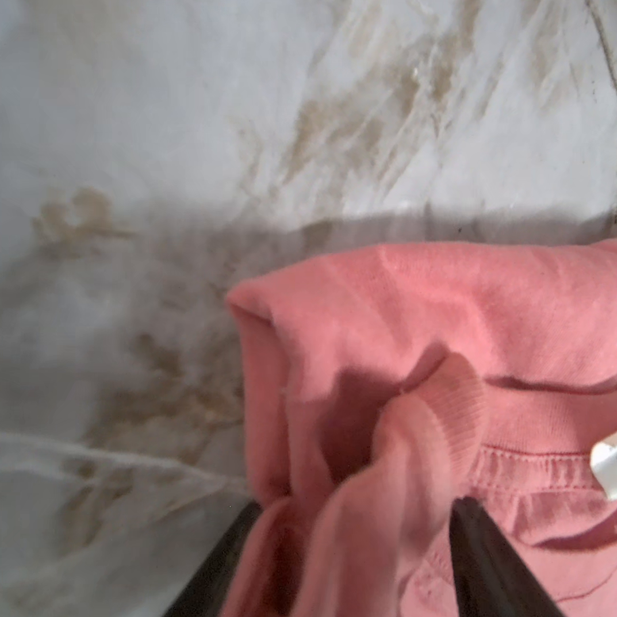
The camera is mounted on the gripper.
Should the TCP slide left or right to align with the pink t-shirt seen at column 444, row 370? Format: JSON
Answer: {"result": "right"}
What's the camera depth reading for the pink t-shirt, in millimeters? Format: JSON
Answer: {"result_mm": 101}
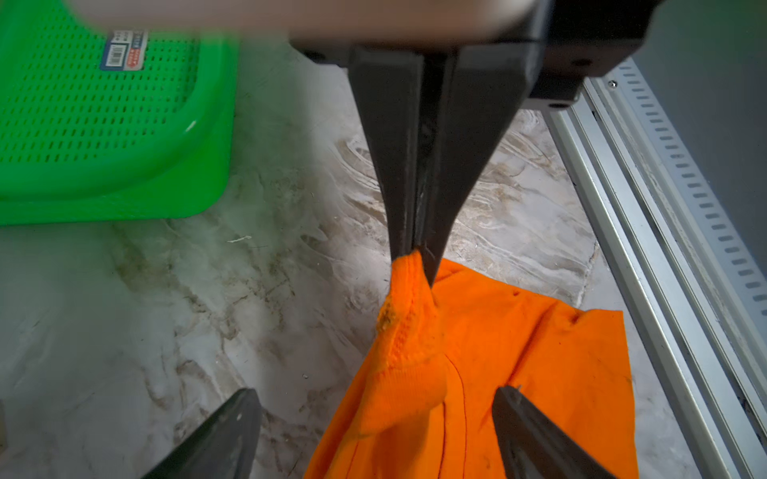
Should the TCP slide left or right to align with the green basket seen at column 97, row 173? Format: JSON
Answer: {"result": "left"}
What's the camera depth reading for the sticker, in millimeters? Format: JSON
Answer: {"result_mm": 260}
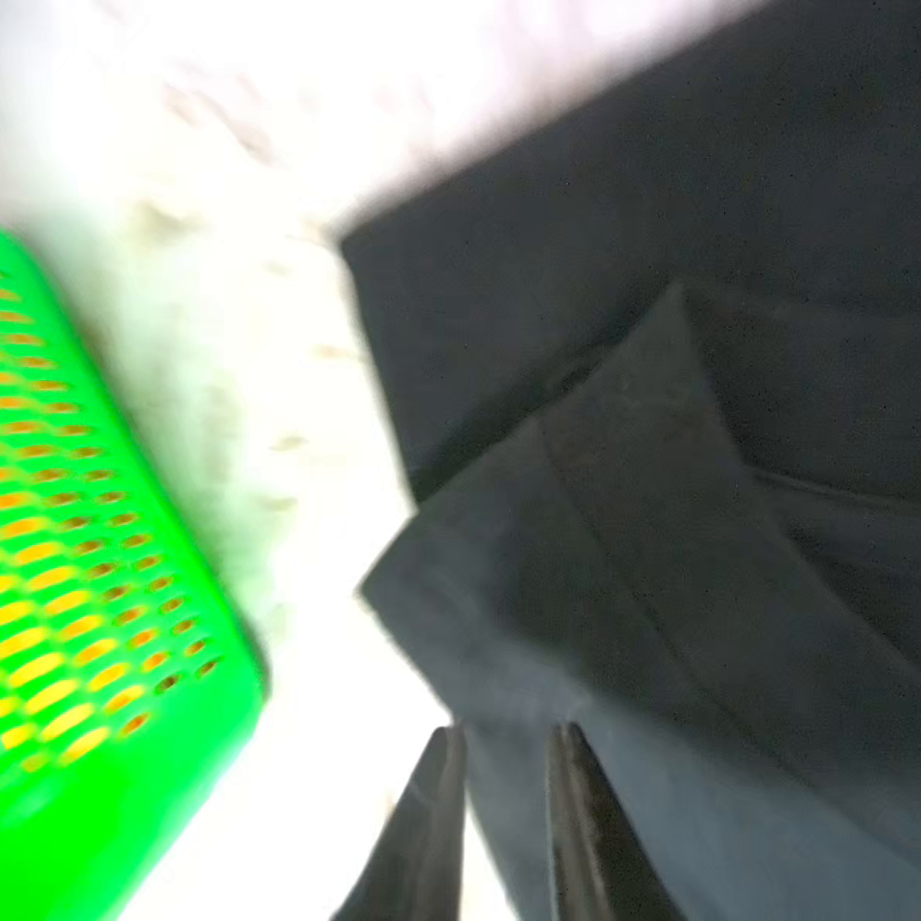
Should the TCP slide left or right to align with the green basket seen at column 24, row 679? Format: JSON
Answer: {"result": "left"}
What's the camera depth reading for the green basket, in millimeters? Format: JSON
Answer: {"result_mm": 127}
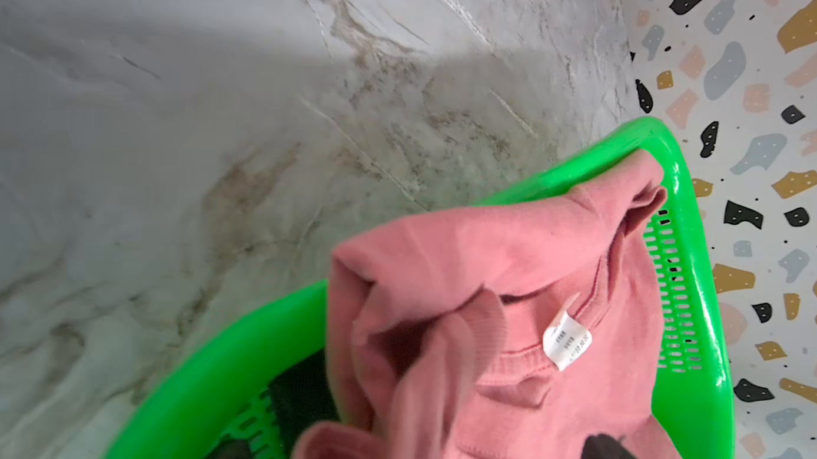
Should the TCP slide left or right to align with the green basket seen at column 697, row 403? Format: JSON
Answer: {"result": "right"}
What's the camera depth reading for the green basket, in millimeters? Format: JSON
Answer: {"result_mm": 309}
